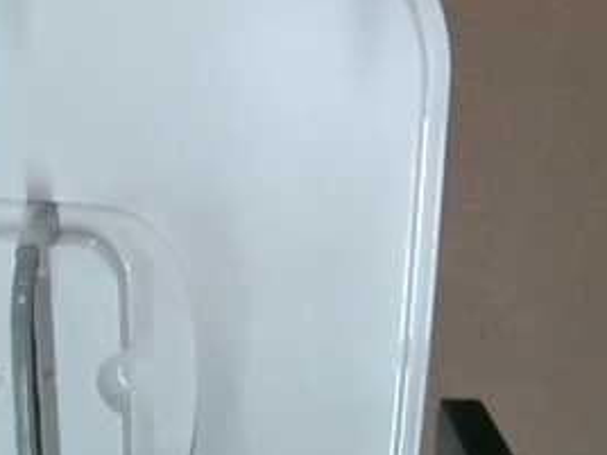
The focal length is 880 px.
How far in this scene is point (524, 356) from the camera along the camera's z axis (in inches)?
17.58

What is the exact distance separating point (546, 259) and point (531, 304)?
24mm

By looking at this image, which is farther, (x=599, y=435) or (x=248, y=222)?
(x=599, y=435)

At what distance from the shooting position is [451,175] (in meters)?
0.412

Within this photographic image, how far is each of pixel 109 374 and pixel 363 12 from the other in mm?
142

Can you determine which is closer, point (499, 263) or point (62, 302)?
point (62, 302)

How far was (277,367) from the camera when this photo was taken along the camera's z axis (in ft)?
0.920

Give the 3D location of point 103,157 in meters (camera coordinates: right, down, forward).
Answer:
(-0.059, -0.021, 0.255)

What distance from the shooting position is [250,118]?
0.810ft

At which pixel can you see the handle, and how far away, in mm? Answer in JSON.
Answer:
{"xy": [46, 390], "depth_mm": 287}

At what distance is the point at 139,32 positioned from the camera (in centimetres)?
23.8

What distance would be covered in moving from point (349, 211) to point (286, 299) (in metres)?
0.035

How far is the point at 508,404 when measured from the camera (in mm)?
458

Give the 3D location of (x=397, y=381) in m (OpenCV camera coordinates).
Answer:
(0.028, 0.046, 0.277)

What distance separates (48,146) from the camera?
255 millimetres

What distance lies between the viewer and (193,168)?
10.02 inches

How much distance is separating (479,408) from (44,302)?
16.6cm

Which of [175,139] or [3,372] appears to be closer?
[175,139]
